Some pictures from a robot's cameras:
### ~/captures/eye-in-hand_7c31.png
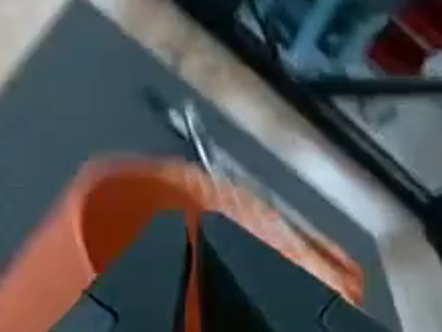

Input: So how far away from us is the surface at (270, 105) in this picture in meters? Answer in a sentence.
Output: Its depth is about 0.661 m.
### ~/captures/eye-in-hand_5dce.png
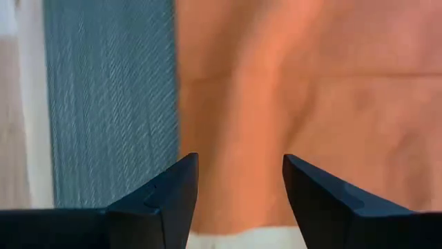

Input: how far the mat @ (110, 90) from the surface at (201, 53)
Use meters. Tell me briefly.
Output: ~0.090 m
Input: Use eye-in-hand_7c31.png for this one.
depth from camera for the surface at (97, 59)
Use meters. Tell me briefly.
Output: 0.446 m from the camera.
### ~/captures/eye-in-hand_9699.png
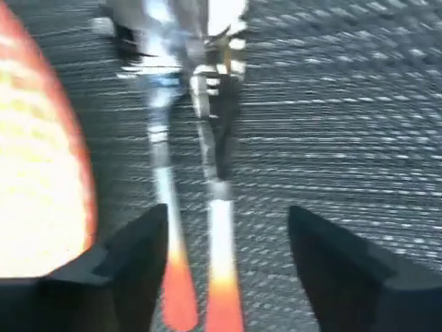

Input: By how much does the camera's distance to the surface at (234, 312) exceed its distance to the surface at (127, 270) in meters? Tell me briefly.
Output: Roughly 0.113 m.
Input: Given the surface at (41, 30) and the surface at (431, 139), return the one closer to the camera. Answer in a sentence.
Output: That's the surface at (431, 139).
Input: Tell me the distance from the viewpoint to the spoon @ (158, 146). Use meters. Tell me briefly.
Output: 0.148 m.
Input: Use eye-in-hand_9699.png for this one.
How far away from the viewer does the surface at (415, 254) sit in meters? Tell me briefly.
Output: Approximately 0.132 m.
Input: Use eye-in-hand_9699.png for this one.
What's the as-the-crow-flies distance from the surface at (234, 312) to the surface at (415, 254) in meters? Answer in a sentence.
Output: That's roughly 0.098 m.
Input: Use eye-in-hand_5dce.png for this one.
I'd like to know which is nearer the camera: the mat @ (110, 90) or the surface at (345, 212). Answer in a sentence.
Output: The surface at (345, 212) sits closer.
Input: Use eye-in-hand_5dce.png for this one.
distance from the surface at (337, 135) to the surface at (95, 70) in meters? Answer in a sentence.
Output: I get 0.216 m.
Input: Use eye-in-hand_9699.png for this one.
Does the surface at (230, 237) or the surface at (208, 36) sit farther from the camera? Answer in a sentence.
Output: The surface at (230, 237) sits farther back.
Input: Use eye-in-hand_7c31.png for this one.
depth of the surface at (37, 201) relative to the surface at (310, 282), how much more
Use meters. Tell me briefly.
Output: Something like 0.224 m.
